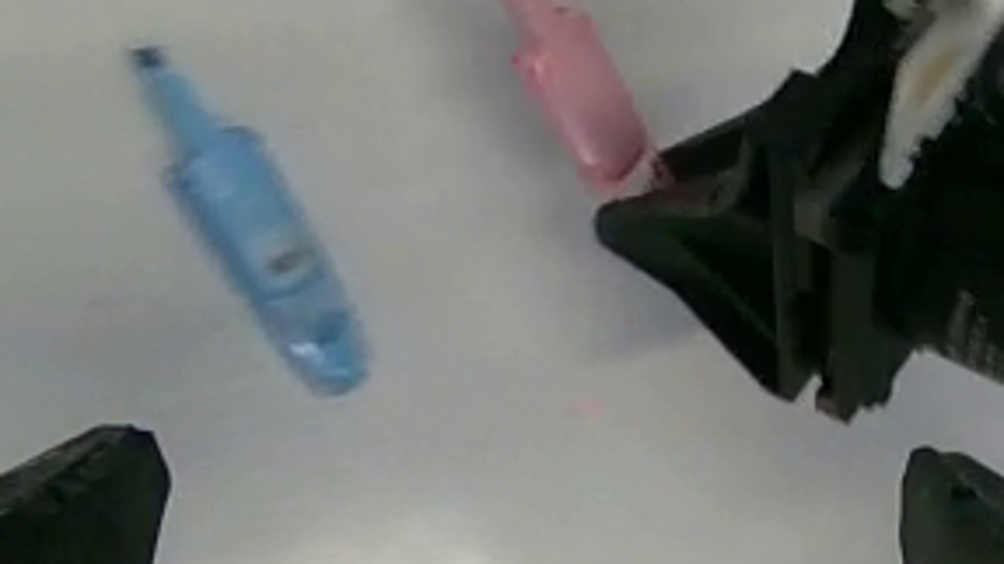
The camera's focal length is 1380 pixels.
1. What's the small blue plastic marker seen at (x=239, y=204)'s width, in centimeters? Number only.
2.7
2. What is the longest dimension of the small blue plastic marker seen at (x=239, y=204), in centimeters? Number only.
11.1
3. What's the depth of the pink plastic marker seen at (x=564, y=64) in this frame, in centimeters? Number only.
39.8
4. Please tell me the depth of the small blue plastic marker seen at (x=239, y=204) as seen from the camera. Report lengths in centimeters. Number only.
38.1
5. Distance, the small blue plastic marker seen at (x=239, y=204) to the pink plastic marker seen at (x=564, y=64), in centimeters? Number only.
10.1
